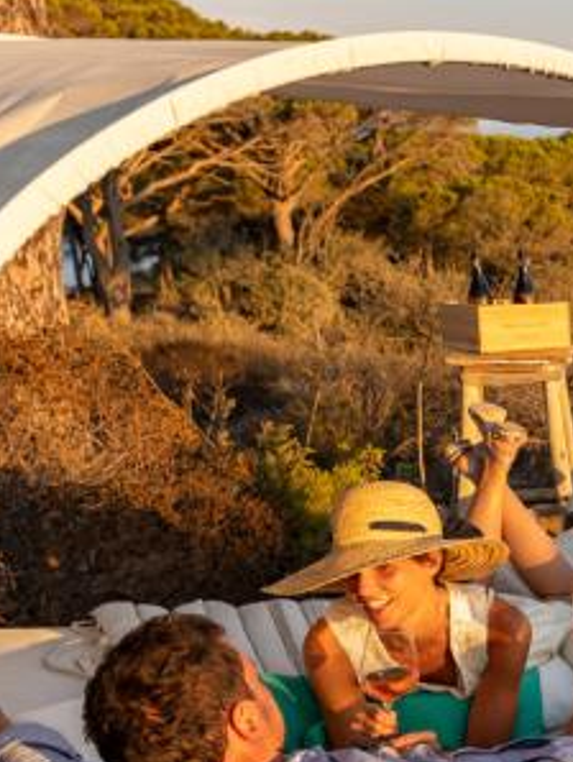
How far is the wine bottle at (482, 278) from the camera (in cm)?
595.7
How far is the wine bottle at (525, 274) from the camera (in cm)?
594.5
